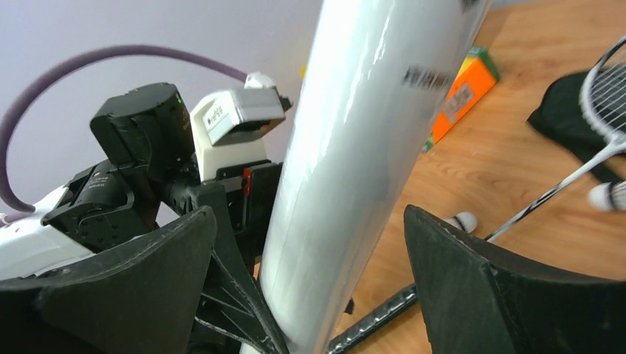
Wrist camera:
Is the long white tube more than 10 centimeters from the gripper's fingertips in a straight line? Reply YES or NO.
NO.
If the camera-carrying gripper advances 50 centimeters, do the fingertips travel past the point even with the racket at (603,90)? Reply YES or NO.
YES.
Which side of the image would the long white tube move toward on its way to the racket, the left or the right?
Right.
